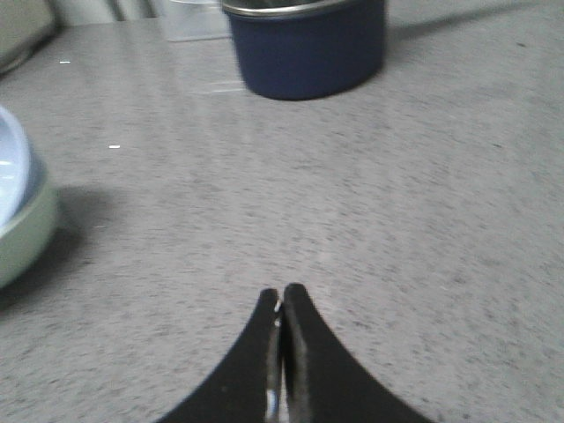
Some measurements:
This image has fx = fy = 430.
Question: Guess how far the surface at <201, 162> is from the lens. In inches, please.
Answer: 14.7 inches

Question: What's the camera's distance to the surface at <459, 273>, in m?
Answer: 0.249 meters

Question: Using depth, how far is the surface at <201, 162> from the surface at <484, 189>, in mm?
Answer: 221 millimeters

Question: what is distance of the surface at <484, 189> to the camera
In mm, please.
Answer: 292 millimeters

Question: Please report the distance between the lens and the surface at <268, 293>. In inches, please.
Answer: 4.3 inches

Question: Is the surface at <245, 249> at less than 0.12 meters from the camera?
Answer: no

